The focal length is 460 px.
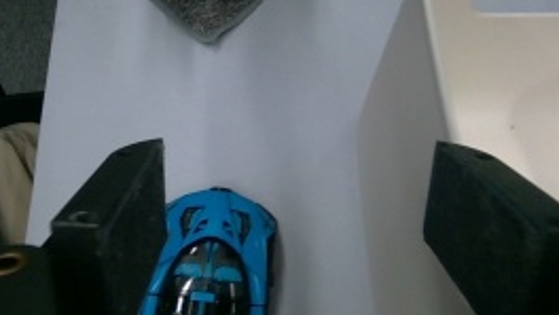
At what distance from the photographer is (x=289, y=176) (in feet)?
0.94

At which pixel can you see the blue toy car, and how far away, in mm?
[212,305], 222 mm

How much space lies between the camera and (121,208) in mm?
73

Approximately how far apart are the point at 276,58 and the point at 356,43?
0.06 m

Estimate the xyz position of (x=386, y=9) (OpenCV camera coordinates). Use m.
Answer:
(0.078, -0.110, 0.340)

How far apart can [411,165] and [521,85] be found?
16.2cm

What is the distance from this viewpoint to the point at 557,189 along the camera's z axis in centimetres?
29.3

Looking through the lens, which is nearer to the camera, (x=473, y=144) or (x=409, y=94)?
(x=409, y=94)

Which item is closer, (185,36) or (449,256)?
(449,256)

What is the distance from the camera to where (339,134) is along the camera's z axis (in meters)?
0.30

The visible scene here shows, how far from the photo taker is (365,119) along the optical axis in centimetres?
26.7

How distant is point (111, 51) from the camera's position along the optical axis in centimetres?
31.1

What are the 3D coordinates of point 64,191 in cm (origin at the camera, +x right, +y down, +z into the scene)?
(-13.0, 2.0, 27.1)

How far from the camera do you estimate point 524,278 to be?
0.07 m

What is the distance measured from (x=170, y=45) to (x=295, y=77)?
0.09 meters

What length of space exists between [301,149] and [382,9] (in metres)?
0.13

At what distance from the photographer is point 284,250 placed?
26.7cm

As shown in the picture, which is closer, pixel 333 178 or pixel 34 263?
pixel 34 263
